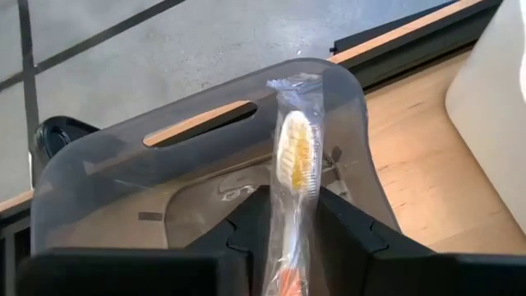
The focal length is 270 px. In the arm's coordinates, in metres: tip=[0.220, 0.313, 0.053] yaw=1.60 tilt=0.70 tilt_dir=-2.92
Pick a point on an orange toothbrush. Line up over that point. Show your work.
Orange toothbrush: pixel (293, 156)
Going straight down, the gripper lands at: (289, 197)
Error right in the picture ≈ 0.002 m
Error up in the picture ≈ 0.014 m
Picture right, in the arm's axes = (cos(yaw), sin(yaw)) = (cos(1.60), sin(1.60)) = (-0.029, 1.000)
Picture up, in the arm's axes = (-sin(yaw), cos(yaw)) = (-1.000, -0.029)
Move = error right · picture right + error up · picture up = 0.002 · (-0.029, 1.000) + 0.014 · (-1.000, -0.029) = (-0.014, 0.002) m
New position = tip + move = (0.220, 0.313) + (-0.014, 0.002) = (0.206, 0.315) m
Length of the move = √((-0.014)² + 0.002²) = 0.014 m
Lined up already (within 0.02 m)? 0.014 < 0.02, so yes
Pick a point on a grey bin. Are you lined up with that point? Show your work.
Grey bin: pixel (197, 178)
Going straight down, the gripper lands at: (289, 197)
Error right in the picture ≈ -0.067 m
Error up in the picture ≈ 0.025 m
Picture right, in the arm's axes = (cos(yaw), sin(yaw)) = (cos(1.60), sin(1.60)) = (-0.029, 1.000)
Picture up, in the arm's axes = (-sin(yaw), cos(yaw)) = (-1.000, -0.029)
Move = error right · picture right + error up · picture up = -0.067 · (-0.029, 1.000) + 0.025 · (-1.000, -0.029) = (-0.023, -0.068) m
New position = tip + move = (0.220, 0.313) + (-0.023, -0.068) = (0.197, 0.245) m
Length of the move = √((-0.023)² + (-0.068)²) = 0.072 m
Lined up (within 0.02 m)? 0.072 ≥ 0.02, so no
